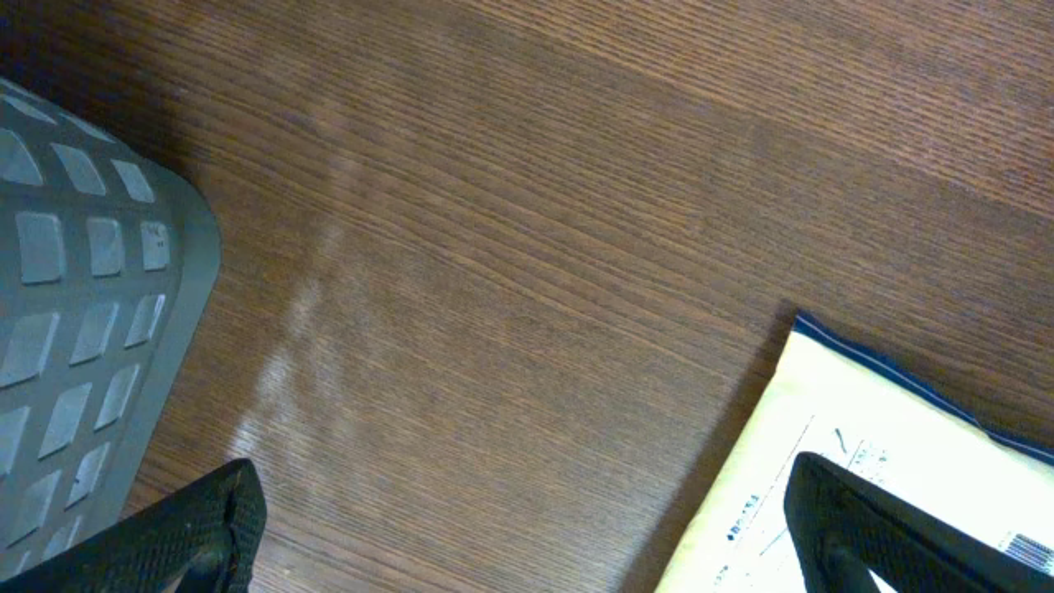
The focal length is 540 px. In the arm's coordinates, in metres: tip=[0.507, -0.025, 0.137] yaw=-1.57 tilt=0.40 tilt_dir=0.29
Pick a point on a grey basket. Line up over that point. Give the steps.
Grey basket: pixel (107, 223)
Going straight down, the gripper lands at: (563, 350)
Offset right in the picture ≈ -0.148 m
Offset up in the picture ≈ 0.051 m
Picture right, in the arm's axes = (cos(yaw), sin(yaw)) = (cos(-1.57), sin(-1.57)) = (0.001, -1.000)
Picture up, in the arm's axes = (-sin(yaw), cos(yaw)) = (1.000, 0.001)
Move = offset right × picture right + offset up × picture up = -0.148 × (0.001, -1.000) + 0.051 × (1.000, 0.001) = (0.051, 0.148) m
New position = tip + move = (0.507, -0.025) + (0.051, 0.148) = (0.558, 0.123) m
Length of the move = √(0.051² + 0.148²) = 0.157 m
Lined up before moving (within 0.02 m)? 0.157 ≥ 0.02, so no
